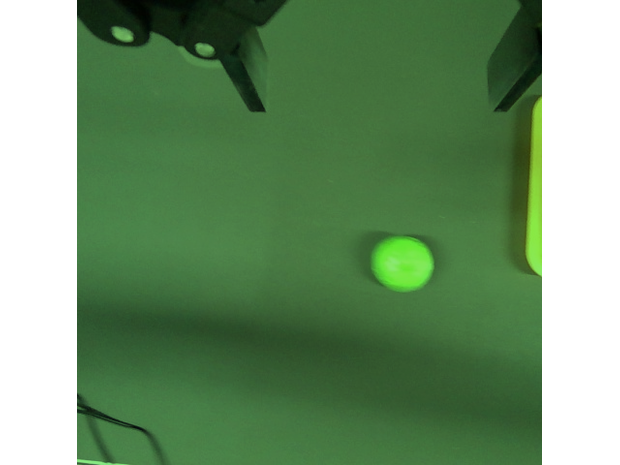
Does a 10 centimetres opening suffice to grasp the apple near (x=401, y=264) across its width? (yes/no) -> Yes
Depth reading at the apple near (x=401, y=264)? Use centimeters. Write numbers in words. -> Forty-five centimetres
